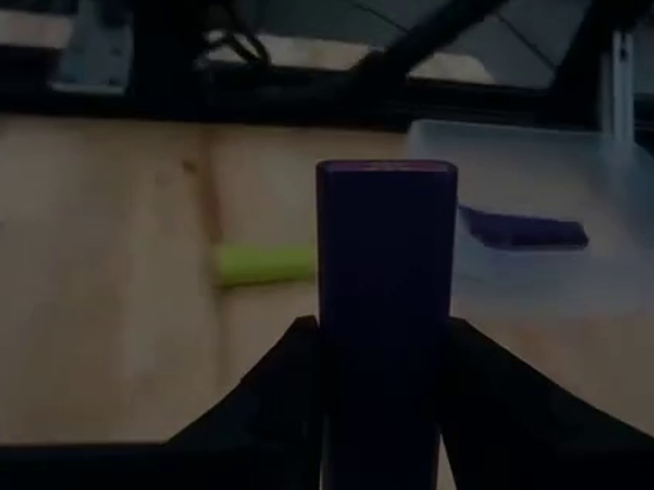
[request] Is the dark purple block near [384, 316] less than 20 centimeters from the camera?
A: Yes
B: No
[reply] A
[request] Which of the two, the spot at [347, 60] or the spot at [53, 52], is further from the camera?
A: the spot at [53, 52]
B: the spot at [347, 60]
[reply] B
[request] Of the spot at [615, 153] and the spot at [553, 305], which has the smaller depth?
A: the spot at [615, 153]
B: the spot at [553, 305]
[reply] B
[request] Let me know the depth of the spot at [156, 116].
A: 38.9 centimeters
B: 19.3 centimeters
[reply] A
[request] What's the z-distance of the spot at [95, 301] from the camera?
A: 14.1 centimeters
B: 26.2 centimeters
[reply] B
[request] how far away is the spot at [651, 322] from the camera in this shot
A: 64.6 centimeters
B: 32.5 centimeters
C: 16.4 centimeters
D: 8.2 centimeters
[reply] B
